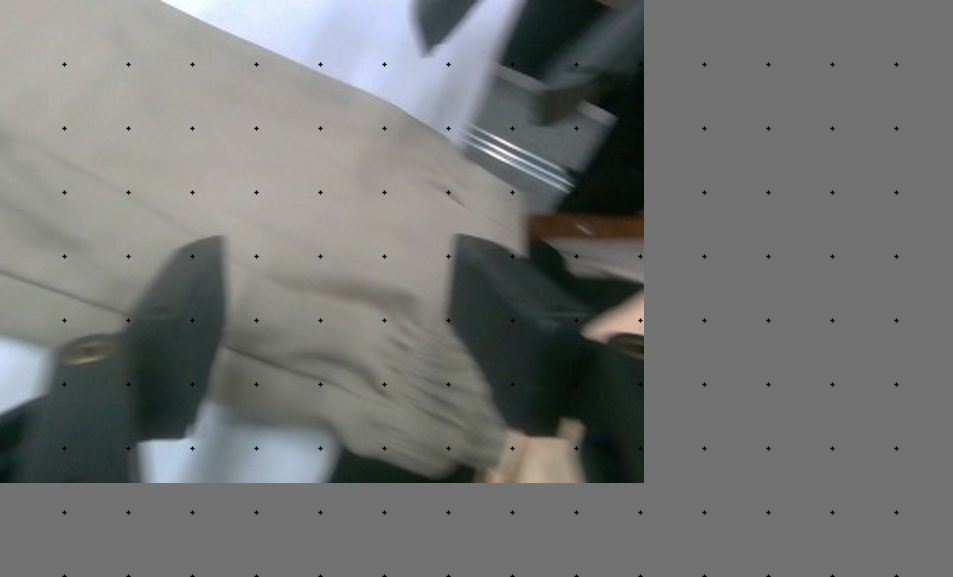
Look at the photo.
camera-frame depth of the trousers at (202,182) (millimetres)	172
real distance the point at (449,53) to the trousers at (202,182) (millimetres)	176
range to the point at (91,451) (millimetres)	45
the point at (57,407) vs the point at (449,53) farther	point at (449,53)
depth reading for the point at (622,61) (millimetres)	140
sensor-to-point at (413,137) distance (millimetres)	215
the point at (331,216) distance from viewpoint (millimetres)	181
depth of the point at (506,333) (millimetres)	78
